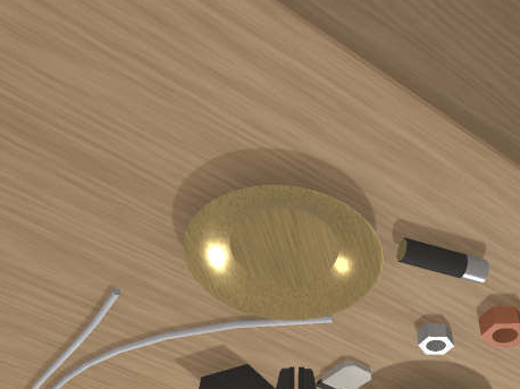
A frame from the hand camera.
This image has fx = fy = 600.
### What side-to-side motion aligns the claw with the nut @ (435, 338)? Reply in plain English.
Around 11.1 centimeters to the right.

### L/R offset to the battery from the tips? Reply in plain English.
Roughly 10.2 centimeters to the right for the battery.

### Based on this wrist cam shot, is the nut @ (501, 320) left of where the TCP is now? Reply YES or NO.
NO

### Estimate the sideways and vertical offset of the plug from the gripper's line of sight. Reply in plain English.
Go 4.0 centimeters to the right and 28.7 centimeters down.

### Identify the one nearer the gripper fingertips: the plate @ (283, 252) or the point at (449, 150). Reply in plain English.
My pick is the point at (449, 150).

